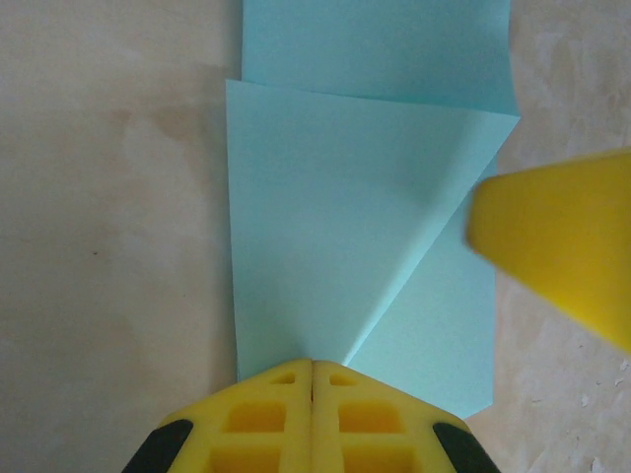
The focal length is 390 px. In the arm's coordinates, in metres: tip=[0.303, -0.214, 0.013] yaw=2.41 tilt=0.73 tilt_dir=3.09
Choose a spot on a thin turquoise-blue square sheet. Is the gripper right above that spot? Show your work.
Thin turquoise-blue square sheet: pixel (347, 184)
Spot straight below the gripper: (306, 378)
Error right in the picture ≈ 0.011 m
Error up in the picture ≈ 0.049 m
Picture right, in the arm's axes = (cos(yaw), sin(yaw)) = (cos(2.41), sin(2.41)) = (-0.744, 0.668)
Picture up, in the arm's axes = (-sin(yaw), cos(yaw)) = (-0.668, -0.744)
Move = error right * picture right + error up * picture up = 0.011 * (-0.744, 0.668) + 0.049 * (-0.668, -0.744) = (-0.041, -0.029) m
Goal = tip + move = (0.303, -0.214) + (-0.041, -0.029) = (0.262, -0.243) m
Distance to move = sqrt((-0.041)^2 + (-0.029)^2) = 0.050 m
Lined up (within 0.02 m)? 0.050 >= 0.02, so no
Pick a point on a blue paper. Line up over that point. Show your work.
Blue paper: pixel (428, 349)
Spot straight below the gripper: (306, 378)
Error right in the picture ≈ 0.045 m
Error up in the picture ≈ 0.000 m
Picture right, in the arm's axes = (cos(yaw), sin(yaw)) = (cos(2.41), sin(2.41)) = (-0.744, 0.668)
Picture up, in the arm's axes = (-sin(yaw), cos(yaw)) = (-0.668, -0.744)
Move = error right * picture right + error up * picture up = 0.045 * (-0.744, 0.668) + 0.000 * (-0.668, -0.744) = (-0.033, 0.030) m
Goal = tip + move = (0.303, -0.214) + (-0.033, 0.030) = (0.270, -0.184) m
Distance to move = sqrt((-0.033)^2 + 0.030^2) = 0.045 m
Lined up before moving (within 0.02 m)? 0.045 >= 0.02, so no
